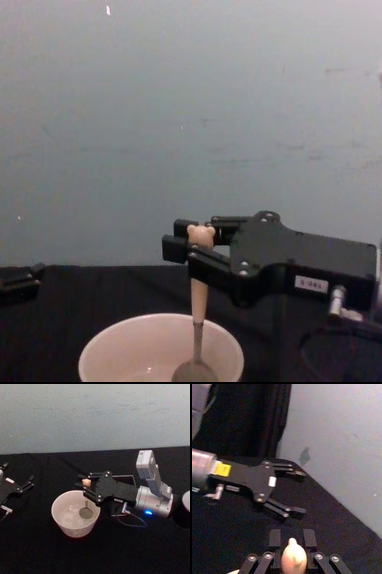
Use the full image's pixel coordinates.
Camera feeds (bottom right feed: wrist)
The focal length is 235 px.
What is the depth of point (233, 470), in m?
0.355
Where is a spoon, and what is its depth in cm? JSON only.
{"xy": [293, 559], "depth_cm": 13.2}
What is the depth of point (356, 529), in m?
0.518
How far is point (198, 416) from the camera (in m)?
0.280
